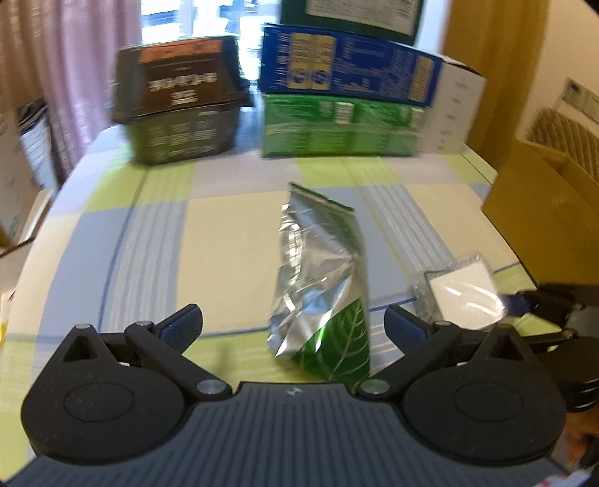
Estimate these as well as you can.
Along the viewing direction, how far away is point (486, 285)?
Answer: Estimated at 18.3 cm.
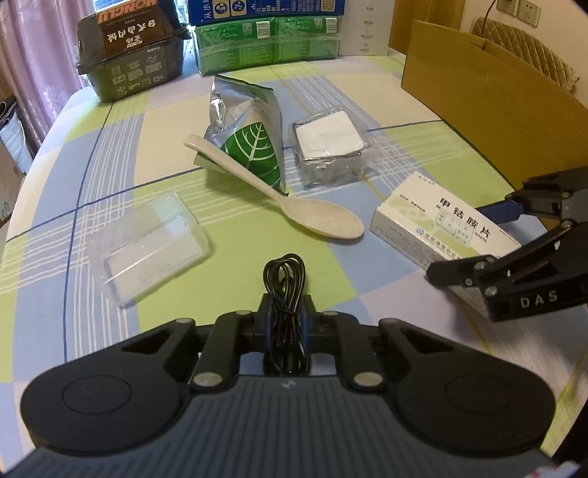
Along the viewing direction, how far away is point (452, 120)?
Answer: Estimated at 30.6 cm.
